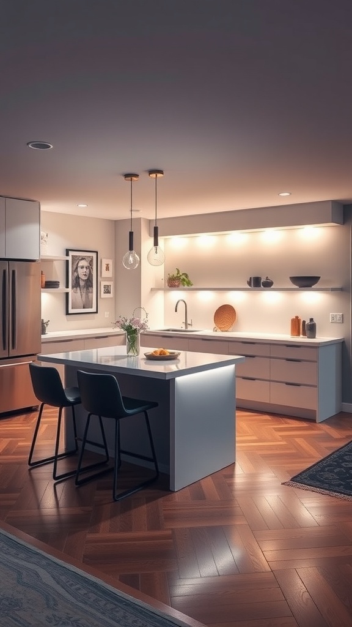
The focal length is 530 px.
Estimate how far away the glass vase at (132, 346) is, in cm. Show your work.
Edge pixels: (133, 333), (133, 356)
Actual size: about 20.2 cm
Size in pixels = 356 - 333 = 23 px
Distance from the camera = focal length * actual size / size in pixels = 530 * 20.2 / 23 = 465.5 cm
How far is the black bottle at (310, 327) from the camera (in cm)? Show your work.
Edge pixels: (311, 317), (311, 338)
Actual size: about 24.9 cm
Size in pixels = 338 - 317 = 21 px
Distance from the camera = focal length * actual size / size in pixels = 530 * 24.9 / 21 = 628.4 cm
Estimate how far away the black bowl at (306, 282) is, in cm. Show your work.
Edge pixels: (289, 278), (320, 278)
Actual size: about 37.4 cm
Size in pixels = 320 - 289 = 31 px
Distance from the camera = focal length * actual size / size in pixels = 530 * 37.4 / 31 = 639.4 cm
